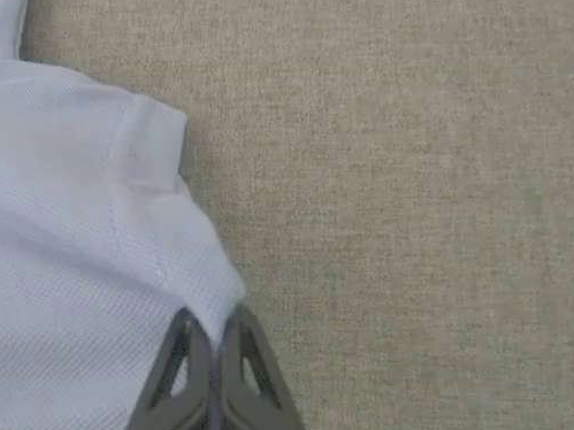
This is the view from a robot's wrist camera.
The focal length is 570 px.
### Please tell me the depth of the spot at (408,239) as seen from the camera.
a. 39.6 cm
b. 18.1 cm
b

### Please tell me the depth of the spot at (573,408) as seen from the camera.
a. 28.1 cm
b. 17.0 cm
b

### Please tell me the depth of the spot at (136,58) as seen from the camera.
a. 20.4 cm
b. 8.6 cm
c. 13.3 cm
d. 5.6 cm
a

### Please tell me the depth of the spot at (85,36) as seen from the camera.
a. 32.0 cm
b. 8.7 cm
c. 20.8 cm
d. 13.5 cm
c

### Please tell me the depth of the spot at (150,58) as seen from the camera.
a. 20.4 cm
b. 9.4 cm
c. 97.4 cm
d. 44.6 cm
a

